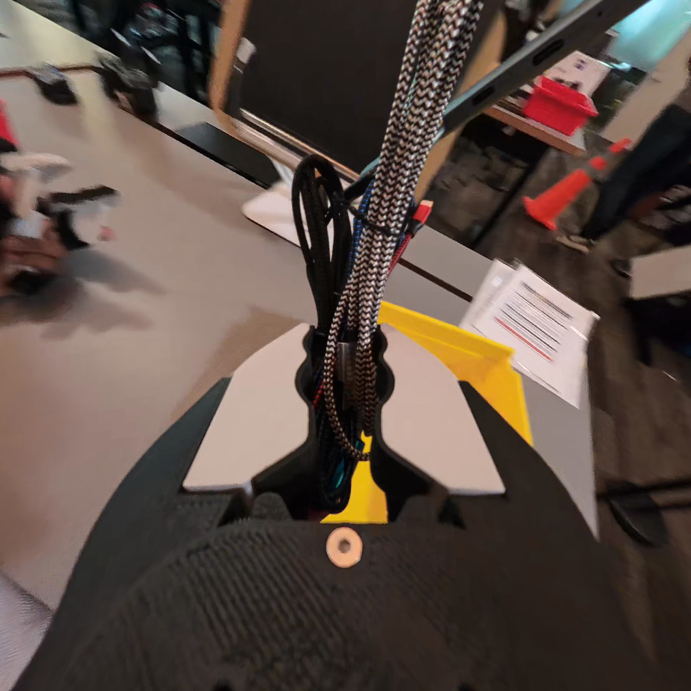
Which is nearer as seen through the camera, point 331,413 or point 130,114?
point 331,413

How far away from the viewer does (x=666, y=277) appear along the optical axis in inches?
74.71

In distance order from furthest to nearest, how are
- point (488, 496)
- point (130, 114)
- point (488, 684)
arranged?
point (130, 114) > point (488, 496) > point (488, 684)

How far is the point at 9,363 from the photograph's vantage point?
299 mm

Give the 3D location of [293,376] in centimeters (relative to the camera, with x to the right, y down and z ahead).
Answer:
(-1.7, 1.0, 9.6)

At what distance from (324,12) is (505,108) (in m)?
1.479

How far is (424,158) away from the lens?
0.298ft

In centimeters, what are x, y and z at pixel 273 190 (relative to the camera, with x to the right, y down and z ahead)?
(-14.3, -30.7, 58.2)

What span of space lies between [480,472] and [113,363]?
1.262 feet

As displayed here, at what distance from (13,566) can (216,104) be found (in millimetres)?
547

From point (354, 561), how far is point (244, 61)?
537mm

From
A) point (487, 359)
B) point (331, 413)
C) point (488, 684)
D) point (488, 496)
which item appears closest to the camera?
point (488, 684)

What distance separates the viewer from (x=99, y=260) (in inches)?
15.51

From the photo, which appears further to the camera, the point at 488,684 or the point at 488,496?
the point at 488,496

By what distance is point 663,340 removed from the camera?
2039 millimetres

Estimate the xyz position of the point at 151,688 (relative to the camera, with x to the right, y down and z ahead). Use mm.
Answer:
(-24, 43, 37)

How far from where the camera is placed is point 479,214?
7.941 ft

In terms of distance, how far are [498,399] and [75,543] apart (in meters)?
0.417

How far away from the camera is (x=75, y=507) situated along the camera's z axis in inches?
9.86

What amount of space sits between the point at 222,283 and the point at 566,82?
2102 mm

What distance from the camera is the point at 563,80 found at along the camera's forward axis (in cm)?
149.7

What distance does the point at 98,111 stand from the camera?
587 millimetres

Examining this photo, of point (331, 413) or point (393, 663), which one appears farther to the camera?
point (331, 413)
